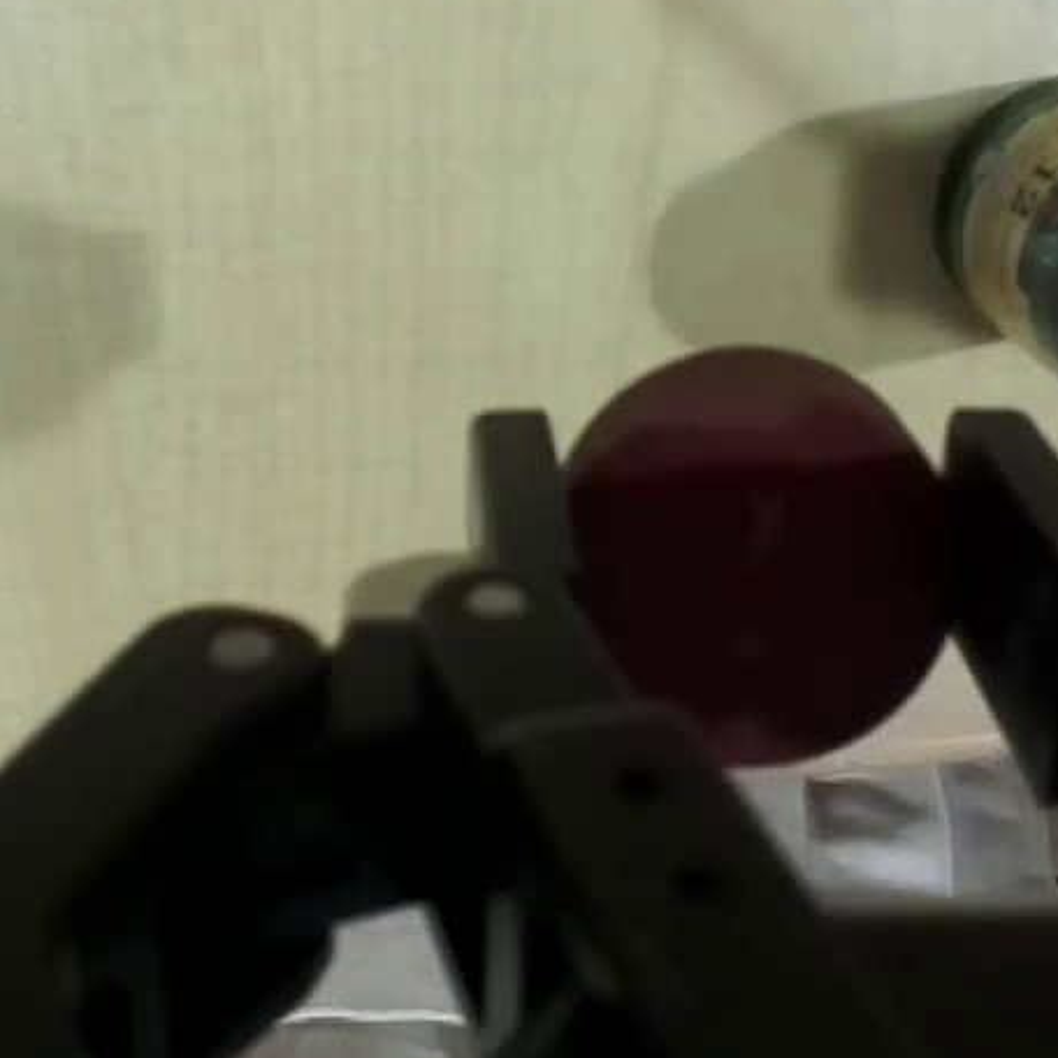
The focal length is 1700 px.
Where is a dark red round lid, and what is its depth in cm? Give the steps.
Location: (759, 595)
Opposite edges: (648, 376), (881, 725)
Size in the image = sqrt((881 - 648)^2 + (725 - 376)^2) = 420 px
Physical size: about 4.1 cm
Depth = focal length * physical size / size in the image = 1700 * 4.1 / 420 = 16.6 cm
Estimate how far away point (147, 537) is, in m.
0.315
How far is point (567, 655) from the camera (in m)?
0.120
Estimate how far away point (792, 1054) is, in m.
0.075
